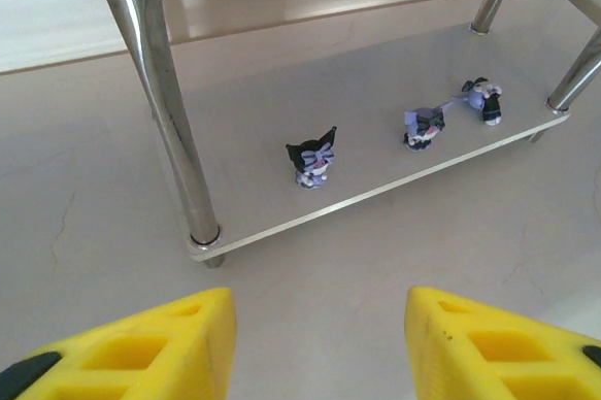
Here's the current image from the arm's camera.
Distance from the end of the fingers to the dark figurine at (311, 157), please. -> About 28.3 centimeters.
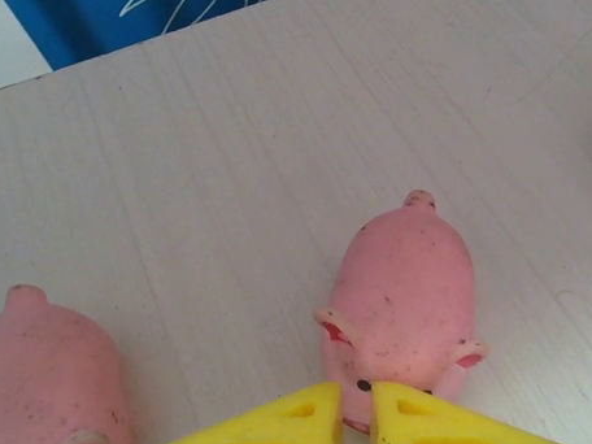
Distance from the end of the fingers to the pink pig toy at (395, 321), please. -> About 1.7 centimeters.
